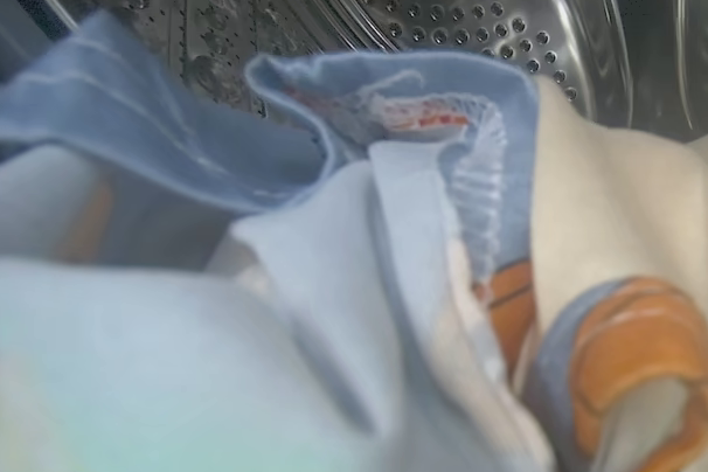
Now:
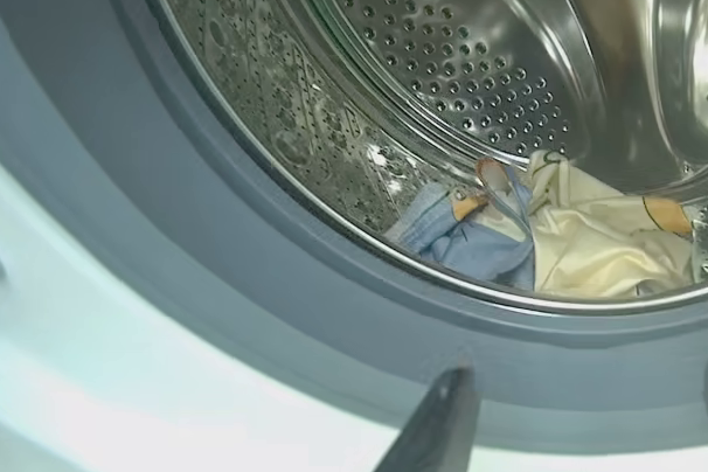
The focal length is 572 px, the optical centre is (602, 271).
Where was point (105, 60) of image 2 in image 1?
out of view
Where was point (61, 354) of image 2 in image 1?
out of view
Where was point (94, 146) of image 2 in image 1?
out of view
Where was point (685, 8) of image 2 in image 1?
out of view
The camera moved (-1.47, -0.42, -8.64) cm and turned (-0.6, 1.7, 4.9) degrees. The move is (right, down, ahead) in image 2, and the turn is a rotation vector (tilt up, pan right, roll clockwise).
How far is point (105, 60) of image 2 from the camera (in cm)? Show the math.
Match in image 1: out of view, so can't triangulate
Estimated depth ≈ 16.9 cm
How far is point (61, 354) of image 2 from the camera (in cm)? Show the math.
Match in image 1: out of view, so can't triangulate
Estimated depth ≈ 19.7 cm
